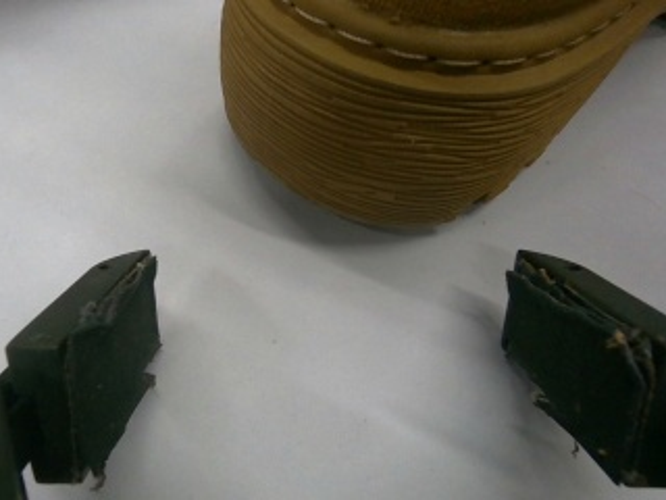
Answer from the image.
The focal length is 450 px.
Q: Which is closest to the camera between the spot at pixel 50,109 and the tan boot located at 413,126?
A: the tan boot located at 413,126
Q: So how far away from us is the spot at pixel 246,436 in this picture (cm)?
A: about 9.3 cm
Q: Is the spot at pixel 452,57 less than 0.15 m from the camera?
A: yes
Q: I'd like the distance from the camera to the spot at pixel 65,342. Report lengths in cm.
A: about 5.7 cm
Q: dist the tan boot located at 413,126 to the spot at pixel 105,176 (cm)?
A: about 8.8 cm
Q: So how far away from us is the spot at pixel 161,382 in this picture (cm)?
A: about 9.7 cm
